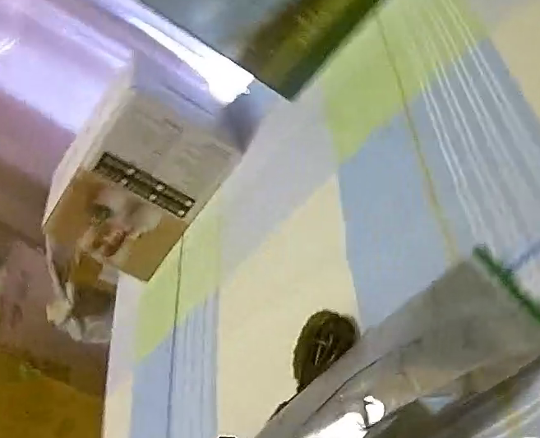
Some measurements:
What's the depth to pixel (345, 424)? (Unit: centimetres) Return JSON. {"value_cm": 23.7}
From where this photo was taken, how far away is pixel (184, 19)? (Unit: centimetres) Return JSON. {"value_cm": 50.9}
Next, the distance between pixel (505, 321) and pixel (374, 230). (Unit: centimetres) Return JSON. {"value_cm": 14.0}
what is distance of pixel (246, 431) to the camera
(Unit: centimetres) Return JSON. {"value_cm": 38.9}
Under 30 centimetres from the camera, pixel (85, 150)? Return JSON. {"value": false}
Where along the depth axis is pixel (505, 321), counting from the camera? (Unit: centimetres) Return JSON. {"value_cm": 24.6}
